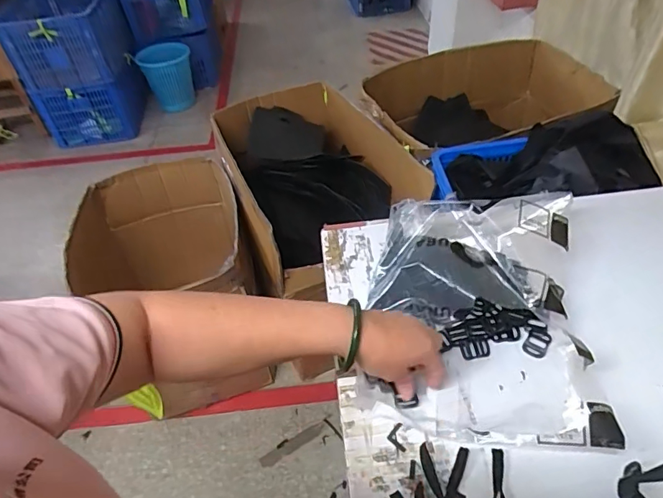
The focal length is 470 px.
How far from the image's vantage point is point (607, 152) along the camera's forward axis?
102.8 centimetres

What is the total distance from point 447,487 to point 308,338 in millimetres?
208

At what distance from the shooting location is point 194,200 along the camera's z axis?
1397 millimetres

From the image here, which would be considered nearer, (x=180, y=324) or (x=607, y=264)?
(x=180, y=324)

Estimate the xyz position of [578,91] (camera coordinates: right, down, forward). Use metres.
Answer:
(0.737, -0.468, 1.408)

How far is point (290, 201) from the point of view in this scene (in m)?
1.281

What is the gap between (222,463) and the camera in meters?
1.215

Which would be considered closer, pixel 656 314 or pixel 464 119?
pixel 656 314

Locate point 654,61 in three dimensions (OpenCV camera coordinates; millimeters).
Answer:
(727, -422, 1062)

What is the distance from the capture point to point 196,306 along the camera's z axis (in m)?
0.422

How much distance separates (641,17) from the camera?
1151 mm

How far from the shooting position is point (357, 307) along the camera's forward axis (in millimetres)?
472

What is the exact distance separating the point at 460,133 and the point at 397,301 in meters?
1.255

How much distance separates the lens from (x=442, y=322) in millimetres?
561

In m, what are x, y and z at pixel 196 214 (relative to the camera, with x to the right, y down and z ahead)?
(-0.405, -0.103, 1.413)

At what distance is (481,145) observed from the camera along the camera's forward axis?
3.683 feet

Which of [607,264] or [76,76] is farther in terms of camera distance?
[76,76]

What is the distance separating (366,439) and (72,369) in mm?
326

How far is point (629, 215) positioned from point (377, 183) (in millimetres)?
719

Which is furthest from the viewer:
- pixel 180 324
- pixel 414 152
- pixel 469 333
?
pixel 414 152

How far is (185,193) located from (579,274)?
3.534ft

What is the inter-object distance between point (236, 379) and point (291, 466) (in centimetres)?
25.9

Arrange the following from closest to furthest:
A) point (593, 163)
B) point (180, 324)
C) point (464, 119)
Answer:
point (180, 324)
point (593, 163)
point (464, 119)
